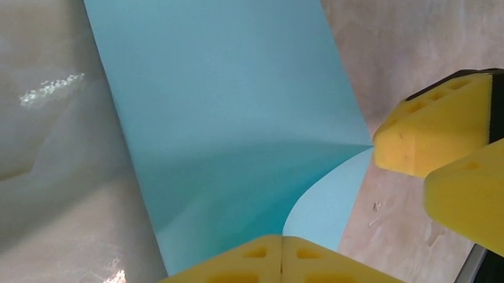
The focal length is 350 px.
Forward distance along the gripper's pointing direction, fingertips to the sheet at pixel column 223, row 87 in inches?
2.5 in.

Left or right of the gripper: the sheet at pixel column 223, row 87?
Left.

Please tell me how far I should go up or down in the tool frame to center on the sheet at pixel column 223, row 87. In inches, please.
Up: 0.9 in.

